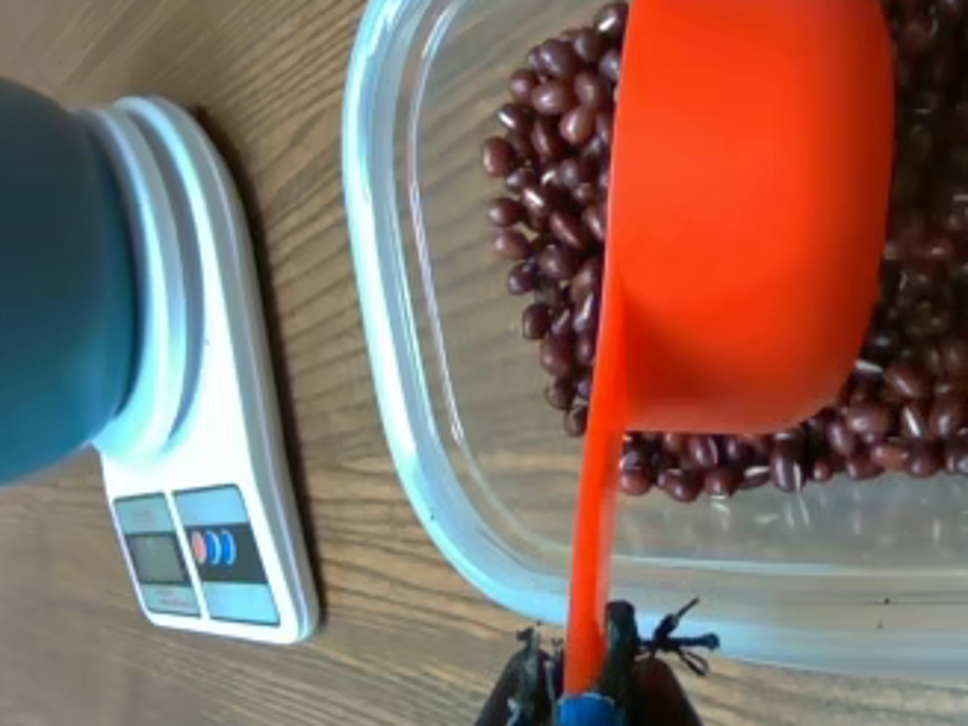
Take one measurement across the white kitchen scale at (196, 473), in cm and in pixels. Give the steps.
True size ~ 21.3 cm
Opposite edges: (127, 98), (227, 635)
Size in the image = sqrt((227 - 127)**2 + (635 - 98)**2) = 546 px
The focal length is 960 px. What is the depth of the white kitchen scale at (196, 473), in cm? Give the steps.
Distance from the camera = focal length * true size / size in the image = 960 * 21.3 / 546 = 37.5 cm
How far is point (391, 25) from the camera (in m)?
0.16
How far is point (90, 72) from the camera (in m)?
0.47
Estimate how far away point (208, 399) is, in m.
0.35
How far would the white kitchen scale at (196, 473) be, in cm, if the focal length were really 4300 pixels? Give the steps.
Distance from the camera = focal length * true size / size in the image = 4300 * 21.3 / 546 = 167.7 cm
